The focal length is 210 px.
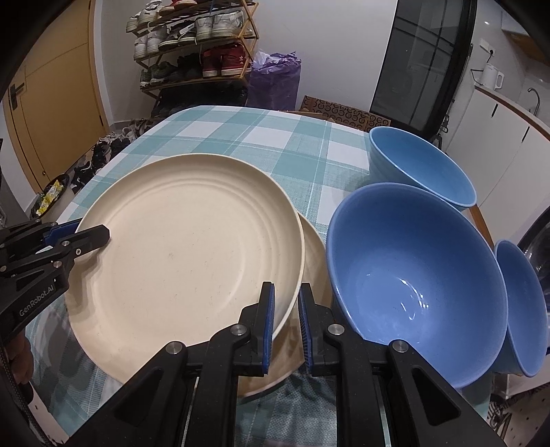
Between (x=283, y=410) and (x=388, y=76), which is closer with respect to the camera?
(x=283, y=410)

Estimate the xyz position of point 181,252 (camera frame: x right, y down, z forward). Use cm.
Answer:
(-8.1, 1.2, 15.2)

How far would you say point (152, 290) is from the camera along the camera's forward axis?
132mm

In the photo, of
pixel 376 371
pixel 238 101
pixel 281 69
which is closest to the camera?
pixel 376 371

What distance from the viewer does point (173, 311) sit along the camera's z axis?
0.127m

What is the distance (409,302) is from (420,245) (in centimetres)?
5.8

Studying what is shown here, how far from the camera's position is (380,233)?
0.179 meters

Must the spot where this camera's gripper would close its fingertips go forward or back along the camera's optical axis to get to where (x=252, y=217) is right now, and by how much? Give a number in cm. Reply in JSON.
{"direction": "forward", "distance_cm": 3.9}

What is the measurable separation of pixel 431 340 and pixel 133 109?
6.905 feet

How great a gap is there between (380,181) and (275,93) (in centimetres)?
77.7

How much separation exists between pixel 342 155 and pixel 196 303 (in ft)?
1.078

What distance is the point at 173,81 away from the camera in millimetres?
747

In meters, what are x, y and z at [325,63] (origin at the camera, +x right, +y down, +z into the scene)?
(0.209, -0.889, 0.789)

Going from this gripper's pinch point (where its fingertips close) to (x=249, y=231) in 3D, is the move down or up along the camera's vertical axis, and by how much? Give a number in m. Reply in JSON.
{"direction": "up", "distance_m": 0.041}

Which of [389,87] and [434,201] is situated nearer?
[434,201]

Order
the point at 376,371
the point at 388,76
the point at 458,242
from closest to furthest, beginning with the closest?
the point at 376,371, the point at 458,242, the point at 388,76

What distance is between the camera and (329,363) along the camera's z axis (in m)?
0.063

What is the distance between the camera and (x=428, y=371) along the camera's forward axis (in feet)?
0.157

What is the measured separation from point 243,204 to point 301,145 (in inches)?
9.02

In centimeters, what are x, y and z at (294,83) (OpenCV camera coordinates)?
(4.3, -72.1, 79.2)

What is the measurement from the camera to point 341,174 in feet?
1.001

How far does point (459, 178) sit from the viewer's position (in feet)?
0.736

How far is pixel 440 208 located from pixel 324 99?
1082mm

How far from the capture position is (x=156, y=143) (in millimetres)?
330

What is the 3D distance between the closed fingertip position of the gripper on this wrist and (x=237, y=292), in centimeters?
3.4

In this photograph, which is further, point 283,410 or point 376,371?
point 283,410

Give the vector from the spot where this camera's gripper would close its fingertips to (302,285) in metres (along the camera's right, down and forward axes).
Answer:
(0.008, -0.011, -0.017)
